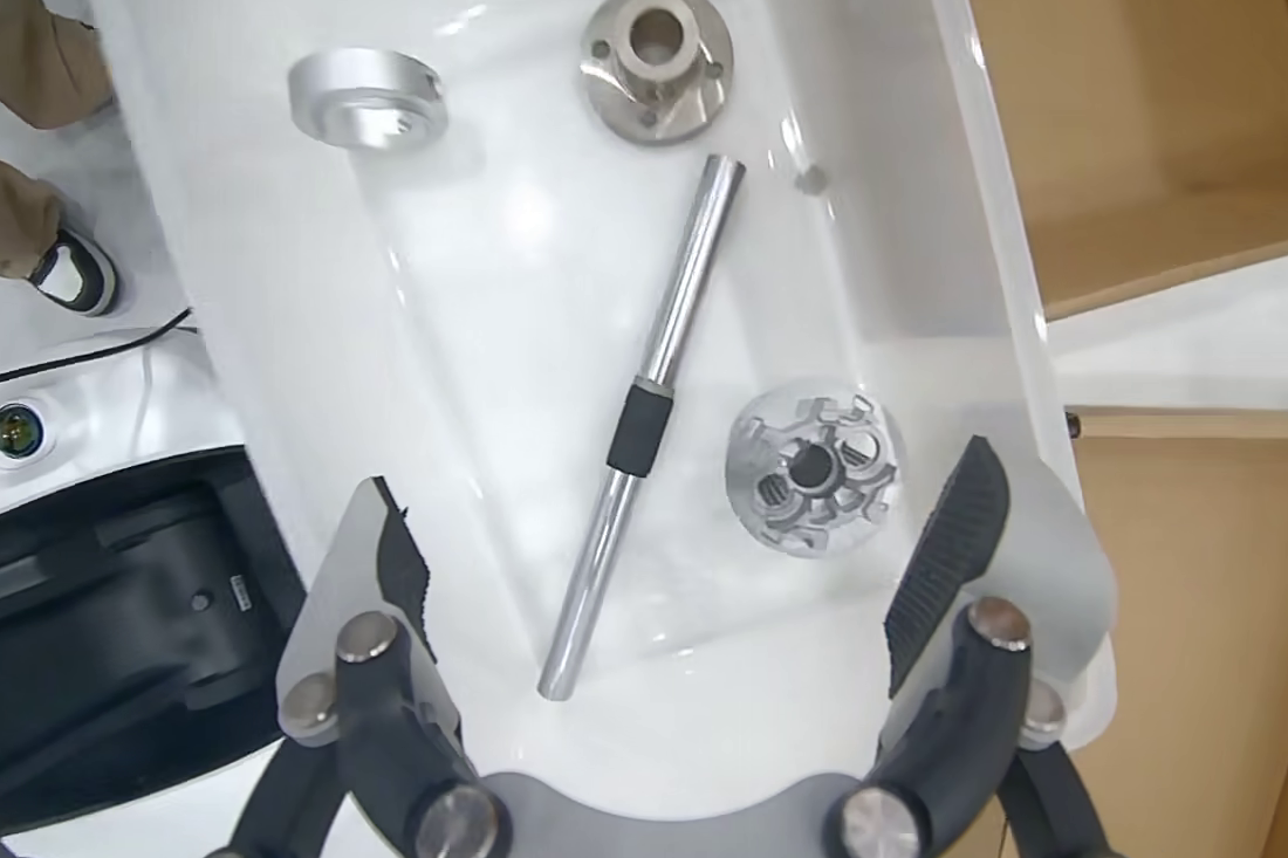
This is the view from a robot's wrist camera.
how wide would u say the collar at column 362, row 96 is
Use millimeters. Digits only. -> 46
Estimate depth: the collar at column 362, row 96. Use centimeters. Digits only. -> 17.0
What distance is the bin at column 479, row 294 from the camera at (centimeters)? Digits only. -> 22.0
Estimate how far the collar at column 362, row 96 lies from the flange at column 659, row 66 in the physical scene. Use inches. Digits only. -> 3.9
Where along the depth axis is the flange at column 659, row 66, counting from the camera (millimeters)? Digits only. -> 198
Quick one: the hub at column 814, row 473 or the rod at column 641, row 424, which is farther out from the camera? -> rod
